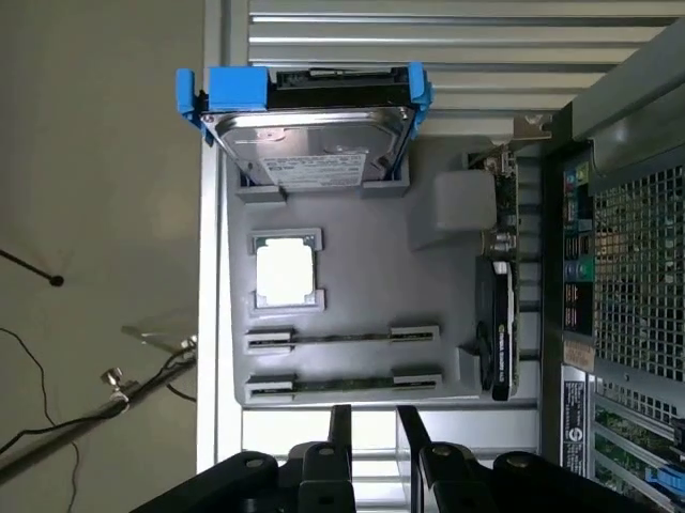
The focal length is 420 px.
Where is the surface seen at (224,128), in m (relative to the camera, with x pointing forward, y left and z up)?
(0.202, 0.056, 0.064)

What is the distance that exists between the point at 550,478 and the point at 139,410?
1301mm

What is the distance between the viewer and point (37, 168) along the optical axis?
122.3 centimetres

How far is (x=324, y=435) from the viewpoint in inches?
13.27

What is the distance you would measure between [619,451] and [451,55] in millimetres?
322

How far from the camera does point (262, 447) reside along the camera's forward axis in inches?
13.25

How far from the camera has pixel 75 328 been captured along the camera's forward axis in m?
1.191

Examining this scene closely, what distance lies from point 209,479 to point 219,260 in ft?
0.888

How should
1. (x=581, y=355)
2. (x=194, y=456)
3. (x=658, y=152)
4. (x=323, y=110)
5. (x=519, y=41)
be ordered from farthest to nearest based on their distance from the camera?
(x=194, y=456) → (x=519, y=41) → (x=581, y=355) → (x=658, y=152) → (x=323, y=110)

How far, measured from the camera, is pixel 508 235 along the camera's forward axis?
259 mm

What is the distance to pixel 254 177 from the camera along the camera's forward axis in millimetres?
286

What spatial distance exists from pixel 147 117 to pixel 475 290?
1.225 meters

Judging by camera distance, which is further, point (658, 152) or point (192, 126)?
point (192, 126)

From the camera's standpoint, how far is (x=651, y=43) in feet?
0.713

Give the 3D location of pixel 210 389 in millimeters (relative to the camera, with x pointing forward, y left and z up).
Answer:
(339, 106, -104)

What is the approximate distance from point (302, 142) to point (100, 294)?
119.4 centimetres

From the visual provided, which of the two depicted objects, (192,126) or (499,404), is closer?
(499,404)

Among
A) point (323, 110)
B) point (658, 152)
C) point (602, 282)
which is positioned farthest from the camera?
point (602, 282)

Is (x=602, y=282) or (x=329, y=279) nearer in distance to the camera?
(x=602, y=282)

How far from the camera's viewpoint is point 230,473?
3.68 inches

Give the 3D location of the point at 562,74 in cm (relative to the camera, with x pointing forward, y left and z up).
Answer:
(34.9, -18.5, 15.7)

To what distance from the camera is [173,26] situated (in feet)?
4.087

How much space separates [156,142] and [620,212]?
1241 mm
